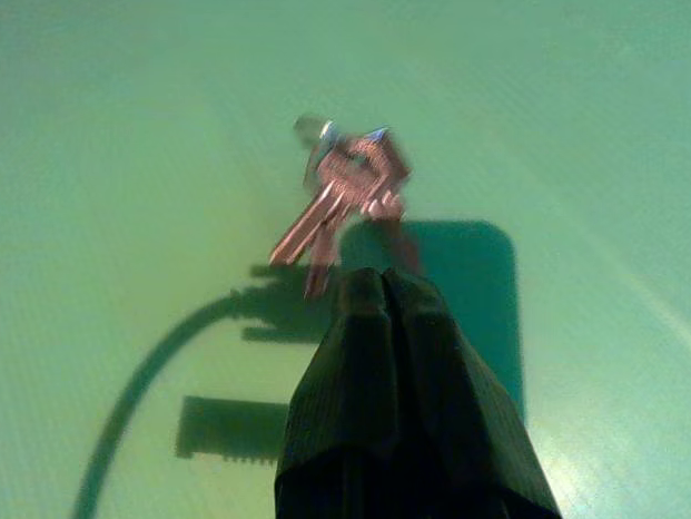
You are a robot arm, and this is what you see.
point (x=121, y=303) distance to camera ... 13.2 centimetres.
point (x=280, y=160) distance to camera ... 13.6 centimetres.
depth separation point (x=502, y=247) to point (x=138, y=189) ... 2.3 centimetres.
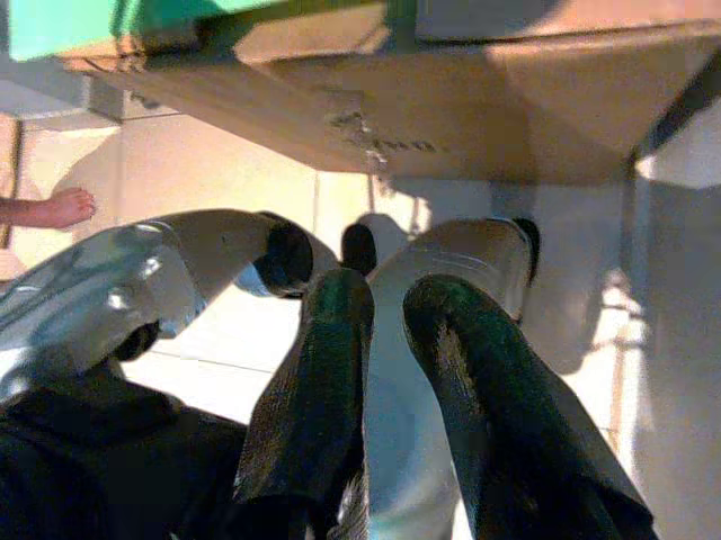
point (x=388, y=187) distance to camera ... 69.7 centimetres.
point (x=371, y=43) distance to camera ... 29.3 centimetres.
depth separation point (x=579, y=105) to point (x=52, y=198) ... 65.5 centimetres.
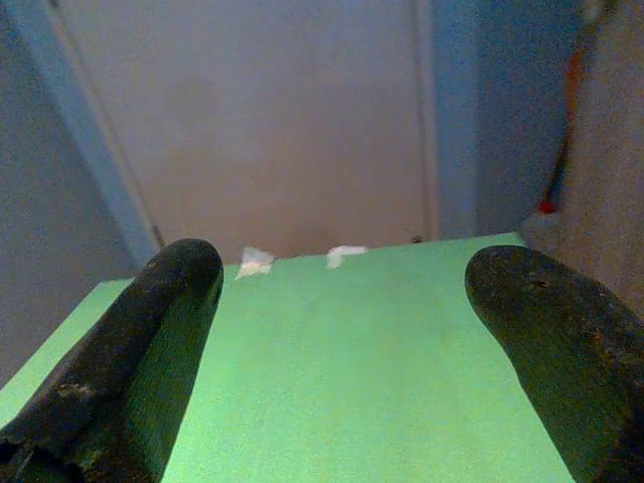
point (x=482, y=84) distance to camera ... 93.0 centimetres.
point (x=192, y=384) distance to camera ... 8.2 centimetres.
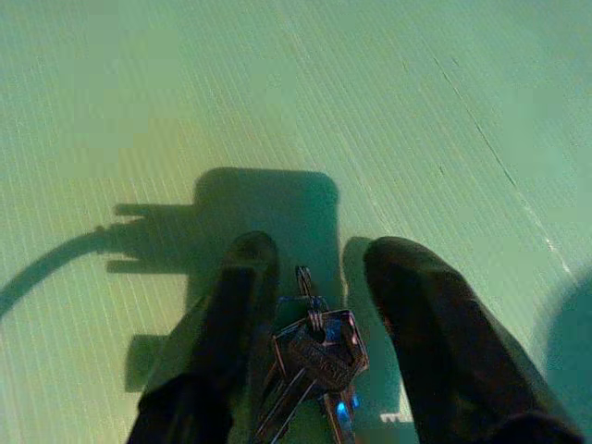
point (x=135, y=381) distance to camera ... 10.3 centimetres.
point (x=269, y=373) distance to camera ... 10.1 centimetres.
